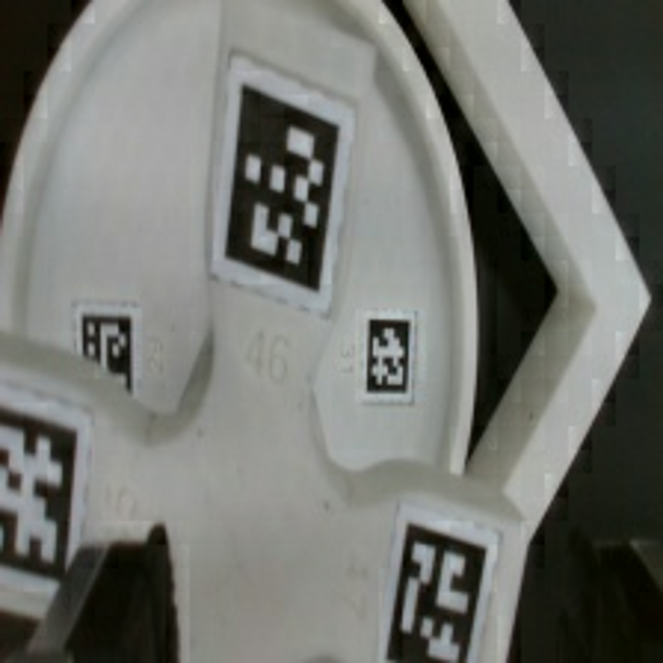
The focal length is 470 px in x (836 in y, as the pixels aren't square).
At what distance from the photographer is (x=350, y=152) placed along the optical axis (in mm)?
95

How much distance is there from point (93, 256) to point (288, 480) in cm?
13.5

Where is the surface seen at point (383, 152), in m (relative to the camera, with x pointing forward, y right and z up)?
(0.211, 0.021, 0.044)

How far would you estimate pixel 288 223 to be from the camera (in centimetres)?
9.5

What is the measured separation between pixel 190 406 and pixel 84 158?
12.6 cm

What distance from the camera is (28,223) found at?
0.189m

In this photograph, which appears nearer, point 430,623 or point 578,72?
point 430,623

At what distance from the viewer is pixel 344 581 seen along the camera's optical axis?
106 millimetres

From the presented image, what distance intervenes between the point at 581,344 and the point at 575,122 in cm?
6.4

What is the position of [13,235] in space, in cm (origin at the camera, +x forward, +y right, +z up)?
(18.8, -13.0, 2.1)

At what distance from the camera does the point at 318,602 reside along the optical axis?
107 millimetres

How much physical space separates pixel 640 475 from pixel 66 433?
0.272 metres

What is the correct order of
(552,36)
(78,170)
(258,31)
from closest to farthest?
(258,31)
(78,170)
(552,36)

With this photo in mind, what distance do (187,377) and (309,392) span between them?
0.122 meters

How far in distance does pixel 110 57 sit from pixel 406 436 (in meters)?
0.158

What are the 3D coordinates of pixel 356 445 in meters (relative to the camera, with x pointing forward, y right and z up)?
(0.223, 0.010, -0.032)

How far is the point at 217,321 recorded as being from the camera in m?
0.096

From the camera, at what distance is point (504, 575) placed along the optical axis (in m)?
0.110

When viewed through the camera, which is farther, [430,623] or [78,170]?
[78,170]

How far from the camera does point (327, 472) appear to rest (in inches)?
4.13

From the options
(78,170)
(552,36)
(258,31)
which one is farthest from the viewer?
(552,36)

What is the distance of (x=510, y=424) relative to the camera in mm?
221

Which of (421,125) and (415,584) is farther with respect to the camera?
(421,125)
